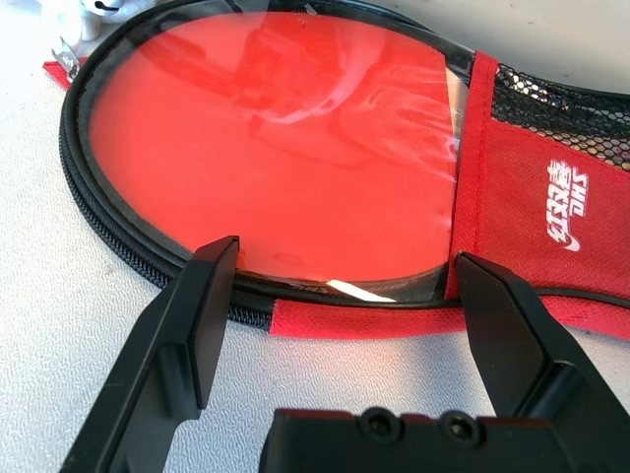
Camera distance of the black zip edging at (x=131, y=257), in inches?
5.0 in
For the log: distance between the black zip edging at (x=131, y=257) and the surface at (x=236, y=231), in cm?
3.6 cm
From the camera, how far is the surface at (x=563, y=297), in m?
0.132 m
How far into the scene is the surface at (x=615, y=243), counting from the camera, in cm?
14.2 cm
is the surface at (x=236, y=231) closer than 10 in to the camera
yes
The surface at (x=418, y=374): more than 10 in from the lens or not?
no
